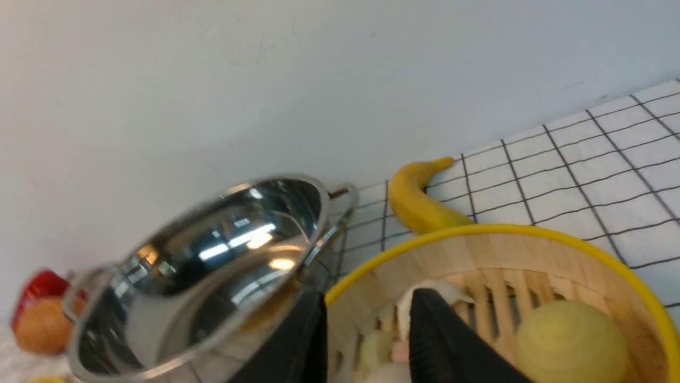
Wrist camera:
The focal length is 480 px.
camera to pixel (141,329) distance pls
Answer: Roughly 51.0 cm.
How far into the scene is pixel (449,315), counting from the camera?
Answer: Roughly 9.9 cm.
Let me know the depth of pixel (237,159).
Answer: Roughly 60.9 cm.
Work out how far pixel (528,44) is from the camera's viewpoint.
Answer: Roughly 51.4 cm.
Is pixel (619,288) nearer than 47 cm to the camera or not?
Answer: Yep.
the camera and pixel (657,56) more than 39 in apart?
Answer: Nope.
